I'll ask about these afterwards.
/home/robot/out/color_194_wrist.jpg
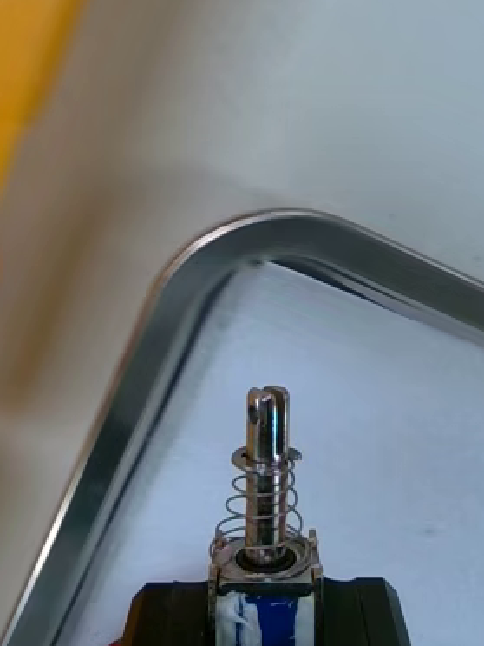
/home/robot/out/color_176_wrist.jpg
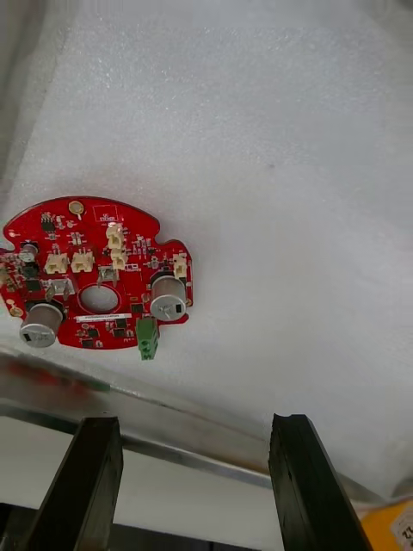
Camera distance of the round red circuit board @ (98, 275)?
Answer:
6.2 inches
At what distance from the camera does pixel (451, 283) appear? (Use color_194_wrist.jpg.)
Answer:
7.2 inches
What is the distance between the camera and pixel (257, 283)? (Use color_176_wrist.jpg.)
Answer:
7.1 inches
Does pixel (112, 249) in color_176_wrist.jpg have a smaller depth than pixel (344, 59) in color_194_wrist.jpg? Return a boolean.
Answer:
true
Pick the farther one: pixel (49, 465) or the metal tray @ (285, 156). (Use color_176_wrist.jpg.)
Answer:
pixel (49, 465)
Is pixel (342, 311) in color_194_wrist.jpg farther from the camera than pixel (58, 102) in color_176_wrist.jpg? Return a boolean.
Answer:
true
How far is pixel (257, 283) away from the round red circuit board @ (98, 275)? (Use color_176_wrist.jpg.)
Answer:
3.2 inches
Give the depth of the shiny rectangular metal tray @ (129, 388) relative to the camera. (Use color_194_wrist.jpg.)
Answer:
7.4 inches
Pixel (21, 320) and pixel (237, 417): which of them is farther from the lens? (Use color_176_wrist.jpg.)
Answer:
pixel (237, 417)
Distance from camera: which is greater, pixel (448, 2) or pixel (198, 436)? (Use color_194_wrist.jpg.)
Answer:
pixel (198, 436)
